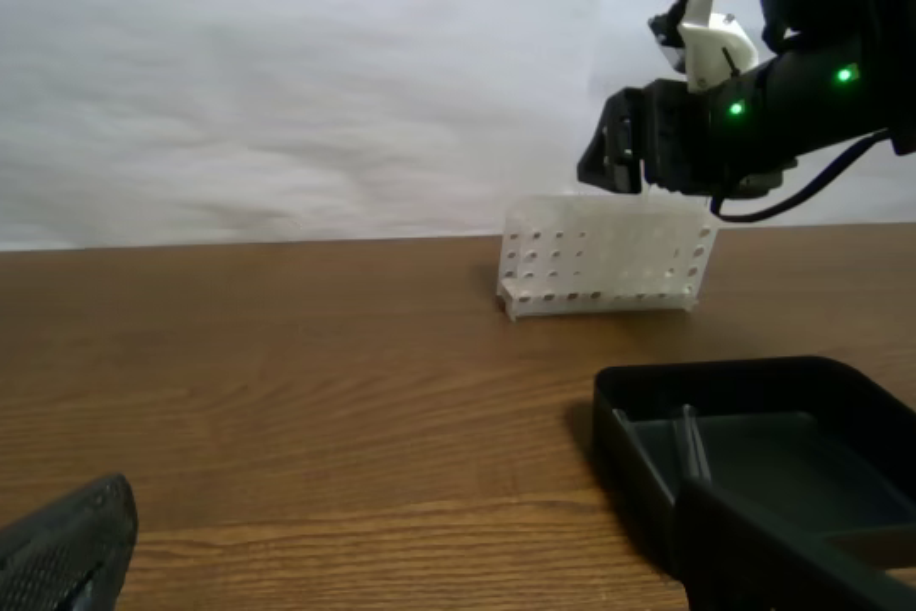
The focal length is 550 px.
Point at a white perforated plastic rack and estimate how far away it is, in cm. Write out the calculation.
Location: (604, 253)
Endpoints: (501, 259), (710, 246)
Size in pixels = sqrt((710 - 501)**2 + (259 - 246)**2) = 209 px
Physical size ~ 18.8 cm
Depth = focal length * physical size / size in pixels = 550 * 18.8 / 209 = 49.5 cm
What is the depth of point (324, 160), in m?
0.590
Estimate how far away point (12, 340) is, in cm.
44.6
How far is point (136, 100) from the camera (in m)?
0.535
